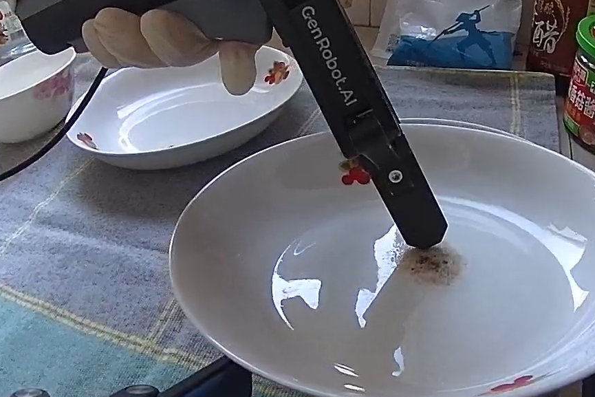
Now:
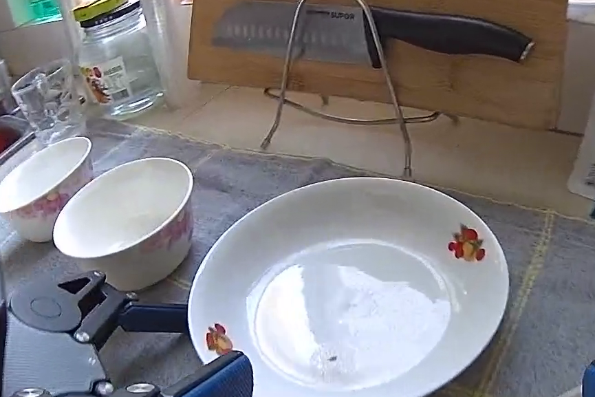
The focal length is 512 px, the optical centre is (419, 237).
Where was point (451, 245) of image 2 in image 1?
[267, 78]
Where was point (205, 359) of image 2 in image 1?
[74, 141]
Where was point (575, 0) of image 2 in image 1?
out of view
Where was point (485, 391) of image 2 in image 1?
hidden
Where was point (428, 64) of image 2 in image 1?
out of view
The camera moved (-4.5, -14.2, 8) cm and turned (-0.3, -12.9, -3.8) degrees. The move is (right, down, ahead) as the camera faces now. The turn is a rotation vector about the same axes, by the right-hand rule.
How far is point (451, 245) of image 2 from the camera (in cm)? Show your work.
Same point in image 1: (267, 78)
Lens distortion: too large to triangulate
Depth ≈ 32.4 cm
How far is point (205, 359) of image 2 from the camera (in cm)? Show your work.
Same point in image 1: (74, 141)
Lens distortion: too large to triangulate
Depth ≈ 24.5 cm
